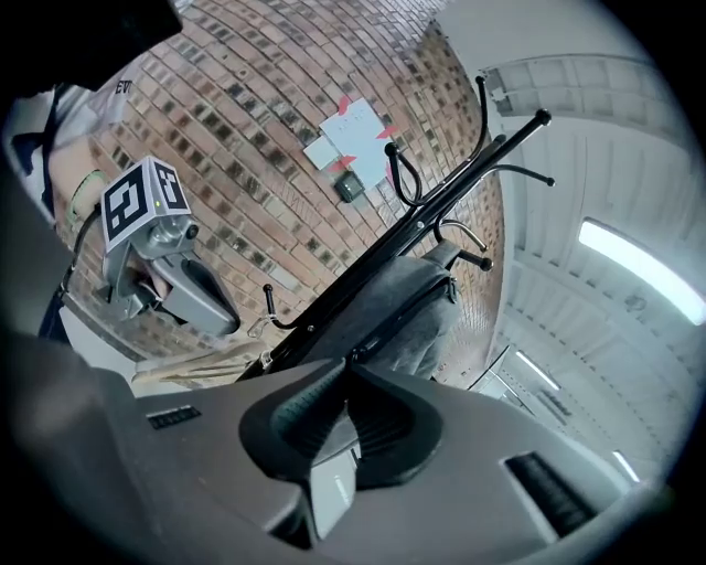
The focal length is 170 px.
Query: Work out how far the bag @ 414,304 is from the camera's viewpoint. (in cm) Answer in a sentence.
Result: I'd estimate 13 cm.
Query: Between the bag @ 414,304 and the spot at pixel 210,180, how far is it, in cm? Tell me briefly.
Result: Around 64 cm, point to point.
Query: Could you estimate how far the spot at pixel 451,157 is from the camera, in cm? Answer in a sentence.
Result: The spot at pixel 451,157 sits about 64 cm away.
Query: State how much farther from the camera the spot at pixel 223,209 is than the spot at pixel 352,354. (in cm) Tell me briefly.
Result: 31 cm, approximately.
